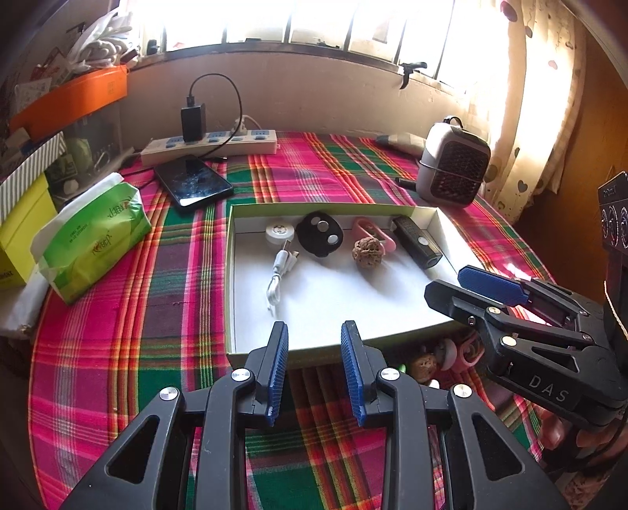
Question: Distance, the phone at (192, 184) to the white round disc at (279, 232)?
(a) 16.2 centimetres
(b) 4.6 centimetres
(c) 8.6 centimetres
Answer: (a)

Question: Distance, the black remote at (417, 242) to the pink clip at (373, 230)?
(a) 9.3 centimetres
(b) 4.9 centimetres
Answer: (b)

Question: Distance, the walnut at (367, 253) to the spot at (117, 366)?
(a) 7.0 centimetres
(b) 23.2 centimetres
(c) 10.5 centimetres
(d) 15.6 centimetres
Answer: (b)

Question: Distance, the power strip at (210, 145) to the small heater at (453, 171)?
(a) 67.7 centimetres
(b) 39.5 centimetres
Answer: (b)

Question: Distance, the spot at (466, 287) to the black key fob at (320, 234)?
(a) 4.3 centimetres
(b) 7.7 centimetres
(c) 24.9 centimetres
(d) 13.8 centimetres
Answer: (d)

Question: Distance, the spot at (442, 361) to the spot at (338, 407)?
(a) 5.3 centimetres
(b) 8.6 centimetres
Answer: (b)

